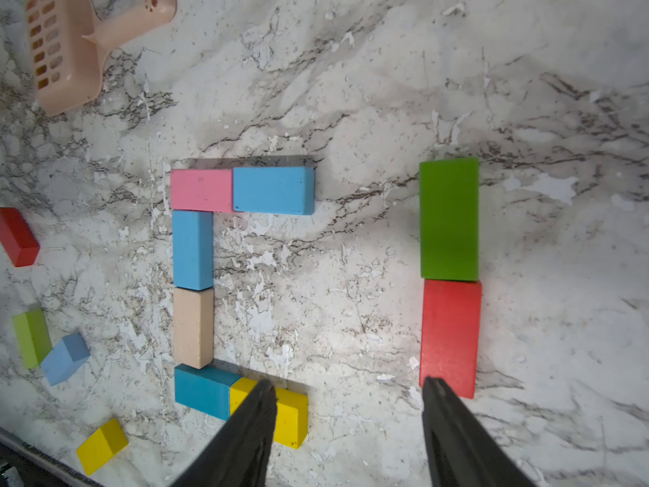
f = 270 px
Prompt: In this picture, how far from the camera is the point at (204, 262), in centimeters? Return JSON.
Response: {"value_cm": 22.2}

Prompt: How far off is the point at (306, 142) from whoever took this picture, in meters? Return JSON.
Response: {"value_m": 0.187}

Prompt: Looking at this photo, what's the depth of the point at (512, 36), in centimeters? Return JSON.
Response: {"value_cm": 13.5}

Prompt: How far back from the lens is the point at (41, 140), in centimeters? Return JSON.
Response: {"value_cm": 31.4}

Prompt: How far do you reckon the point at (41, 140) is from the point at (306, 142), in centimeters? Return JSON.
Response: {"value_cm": 31.9}

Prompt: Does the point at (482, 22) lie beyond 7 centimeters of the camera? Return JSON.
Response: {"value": true}

